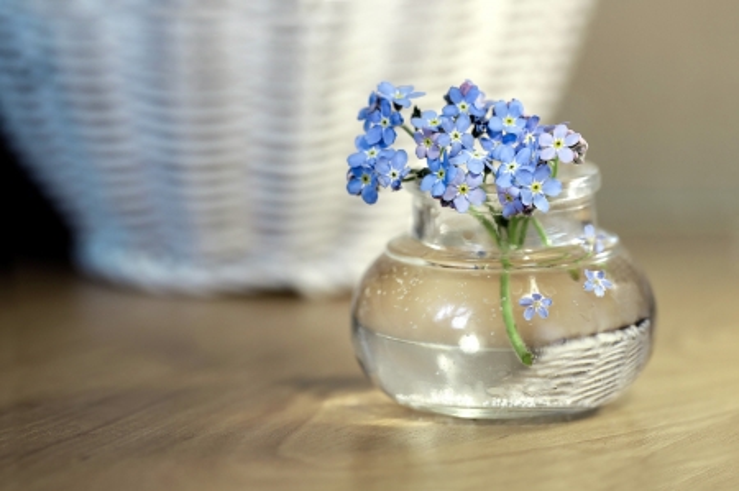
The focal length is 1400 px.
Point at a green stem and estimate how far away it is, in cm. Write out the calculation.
Location: (506, 281)
Edges: (477, 211), (521, 362)
Apparent size = sqrt((521 - 477)^2 + (362 - 211)^2) = 157 px
Real size ≈ 3.1 cm
Distance from the camera = focal length * real size / apparent size = 1400 * 3.1 / 157 = 27.6 cm
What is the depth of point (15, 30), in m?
0.38
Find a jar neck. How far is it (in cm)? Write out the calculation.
Location: (513, 229)
Edges: (411, 232), (595, 207)
Apparent size = sqrt((595 - 411)^2 + (232 - 207)^2) = 186 px
Real size ≈ 3.8 cm
Distance from the camera = focal length * real size / apparent size = 1400 * 3.8 / 186 = 28.6 cm
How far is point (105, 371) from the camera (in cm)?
33.0
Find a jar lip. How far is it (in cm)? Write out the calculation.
Location: (567, 176)
Edges: (411, 191), (600, 179)
Apparent size = sqrt((600 - 411)^2 + (191 - 179)^2) = 189 px
Real size ≈ 3.9 cm
Distance from the camera = focal length * real size / apparent size = 1400 * 3.9 / 189 = 28.9 cm
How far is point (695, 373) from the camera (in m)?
0.32
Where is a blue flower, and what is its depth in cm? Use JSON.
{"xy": [559, 145], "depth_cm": 26.8}
